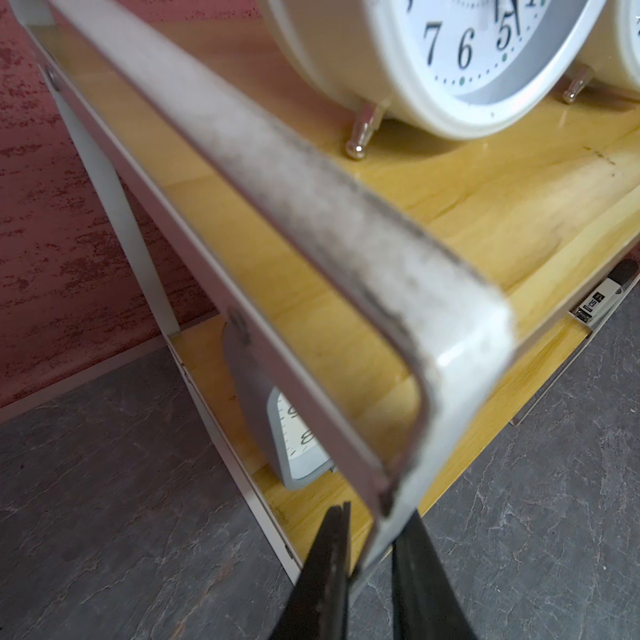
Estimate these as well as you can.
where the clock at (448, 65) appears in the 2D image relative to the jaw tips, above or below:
above
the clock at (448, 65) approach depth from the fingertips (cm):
4.3
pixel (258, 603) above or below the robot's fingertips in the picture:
below
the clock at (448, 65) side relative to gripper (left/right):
right
